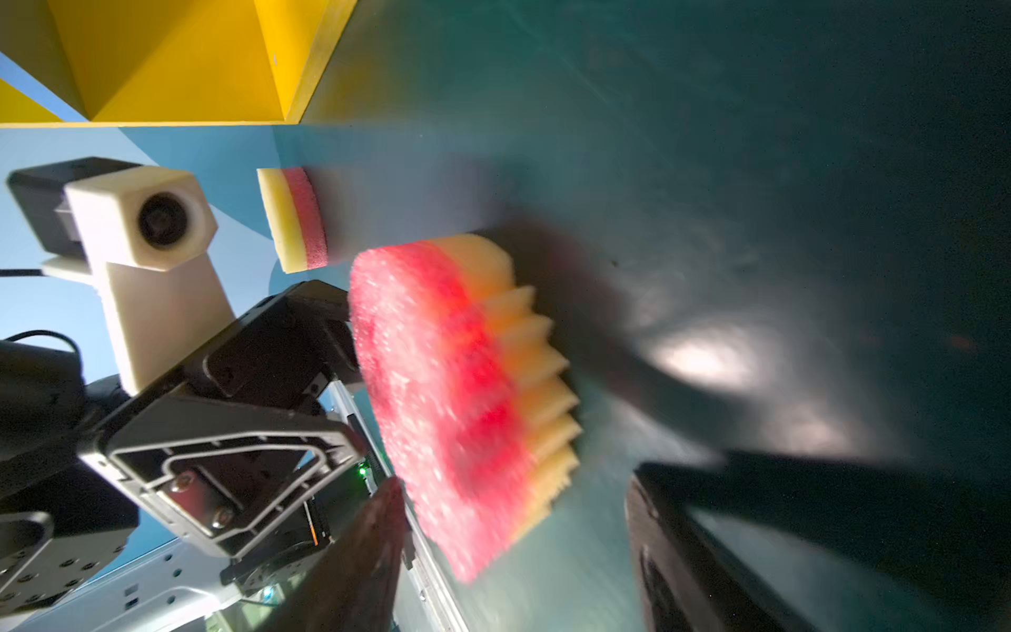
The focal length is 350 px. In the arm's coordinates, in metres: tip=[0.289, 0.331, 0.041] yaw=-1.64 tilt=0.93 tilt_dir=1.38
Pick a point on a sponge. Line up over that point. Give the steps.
Sponge: pixel (461, 367)
Going straight down, the gripper lands at: (504, 490)
Offset right in the image ≈ -0.013 m
Offset up in the image ≈ 0.031 m
Image right, in the arm's axes = (cos(yaw), sin(yaw)) = (cos(-1.64), sin(-1.64)) = (-0.069, -0.998)
Image up, in the arm's axes = (-sin(yaw), cos(yaw)) = (0.998, -0.069)
Move = offset right * image right + offset up * image up = -0.013 * (-0.069, -0.998) + 0.031 * (0.998, -0.069) = (0.032, 0.011) m
New position = tip + move = (0.289, 0.331) + (0.032, 0.011) = (0.321, 0.342) m
Length of the move = sqrt(0.032^2 + 0.011^2) = 0.034 m
Lined up to begin with (within 0.02 m)? 0.034 >= 0.02, so no
